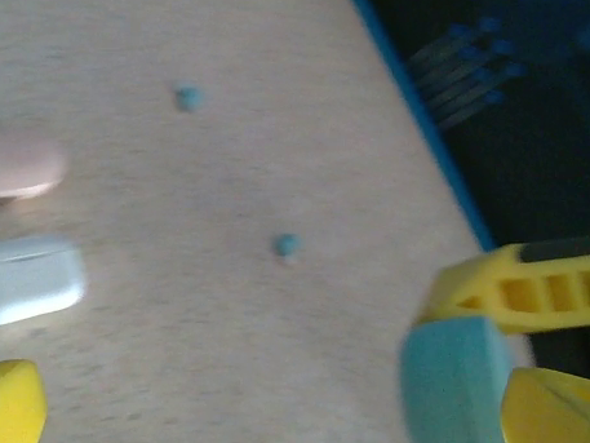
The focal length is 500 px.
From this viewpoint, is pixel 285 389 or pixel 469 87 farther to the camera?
pixel 469 87

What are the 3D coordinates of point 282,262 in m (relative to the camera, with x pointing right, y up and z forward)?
(-0.011, -0.035, 0.425)

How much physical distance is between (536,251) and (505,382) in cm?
5.1

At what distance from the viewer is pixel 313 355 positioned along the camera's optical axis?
40.8 centimetres

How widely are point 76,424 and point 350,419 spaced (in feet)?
0.72

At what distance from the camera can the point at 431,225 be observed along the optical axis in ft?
2.07

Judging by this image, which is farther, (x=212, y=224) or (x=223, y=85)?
(x=223, y=85)

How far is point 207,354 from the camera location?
34.2 cm

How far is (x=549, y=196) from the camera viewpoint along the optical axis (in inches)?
27.37

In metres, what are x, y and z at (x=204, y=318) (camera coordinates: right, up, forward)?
(-0.064, -0.068, 0.351)

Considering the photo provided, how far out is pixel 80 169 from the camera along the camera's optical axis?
329 mm

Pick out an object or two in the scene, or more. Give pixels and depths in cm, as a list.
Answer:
- pink case [8, 164]: 27.0 cm
- blue case [455, 399]: 12.0 cm
- white case [22, 278]: 25.7 cm

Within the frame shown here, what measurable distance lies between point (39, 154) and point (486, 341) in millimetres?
263

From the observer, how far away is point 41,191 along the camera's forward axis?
29.3 centimetres

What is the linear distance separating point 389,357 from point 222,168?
0.756ft

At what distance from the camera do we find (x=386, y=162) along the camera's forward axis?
61.7 centimetres

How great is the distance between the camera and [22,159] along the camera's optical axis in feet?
0.91

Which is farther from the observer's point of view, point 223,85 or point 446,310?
point 223,85
